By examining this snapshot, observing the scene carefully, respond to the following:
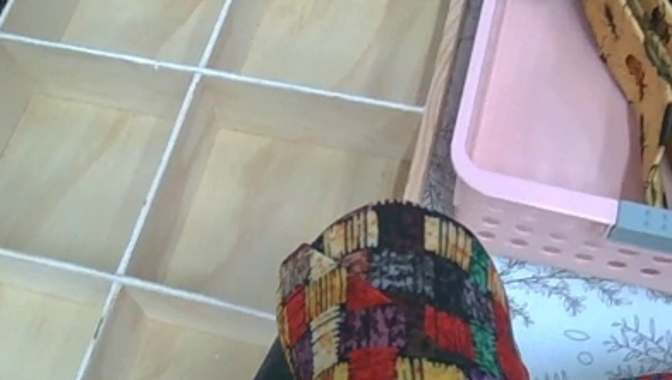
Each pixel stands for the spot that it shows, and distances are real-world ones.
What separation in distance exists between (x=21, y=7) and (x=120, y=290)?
173 millimetres

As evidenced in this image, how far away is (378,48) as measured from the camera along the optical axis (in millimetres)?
411

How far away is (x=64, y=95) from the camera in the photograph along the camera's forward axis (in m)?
0.40

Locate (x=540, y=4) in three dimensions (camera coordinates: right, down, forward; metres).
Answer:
(0.115, -0.104, 0.424)

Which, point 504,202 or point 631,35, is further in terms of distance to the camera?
point 631,35

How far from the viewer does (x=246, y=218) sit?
0.36 meters

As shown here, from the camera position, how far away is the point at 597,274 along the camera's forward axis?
34.0 centimetres

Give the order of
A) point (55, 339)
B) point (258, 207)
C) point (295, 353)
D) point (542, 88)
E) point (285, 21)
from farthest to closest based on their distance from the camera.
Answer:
point (285, 21)
point (542, 88)
point (258, 207)
point (55, 339)
point (295, 353)

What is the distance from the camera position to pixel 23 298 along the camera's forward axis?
13.70 inches

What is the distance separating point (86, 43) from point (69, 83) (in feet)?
0.14

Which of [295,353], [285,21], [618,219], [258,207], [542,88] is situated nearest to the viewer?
[295,353]

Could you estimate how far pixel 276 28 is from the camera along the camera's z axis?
0.42 metres

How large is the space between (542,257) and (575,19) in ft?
0.50

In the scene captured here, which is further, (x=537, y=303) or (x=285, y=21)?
(x=285, y=21)

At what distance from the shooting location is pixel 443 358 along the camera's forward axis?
0.09 meters

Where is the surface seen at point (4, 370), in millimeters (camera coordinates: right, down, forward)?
(-153, 83, 332)

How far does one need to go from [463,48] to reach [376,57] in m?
0.06

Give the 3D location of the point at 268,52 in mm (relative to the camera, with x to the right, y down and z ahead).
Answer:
(-37, -75, 413)

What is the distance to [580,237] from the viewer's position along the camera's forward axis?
0.31 meters

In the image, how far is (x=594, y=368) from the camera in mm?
325

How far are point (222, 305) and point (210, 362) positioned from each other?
0.156 feet

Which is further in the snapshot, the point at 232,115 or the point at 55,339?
the point at 232,115

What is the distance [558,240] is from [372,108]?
10.2 centimetres
